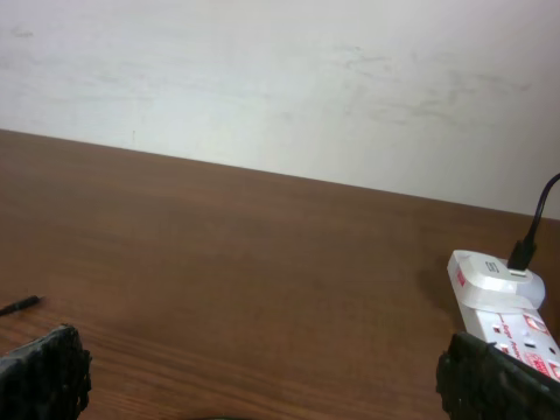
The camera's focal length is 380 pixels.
[INFO] camera-to-spot at 316,261 distance: 43.0 centimeters
[INFO] extra depth of the spot at 88,135 over the spot at 510,134: 11.4 centimeters
[INFO] the spot at 417,19 depth value: 50.1 centimeters
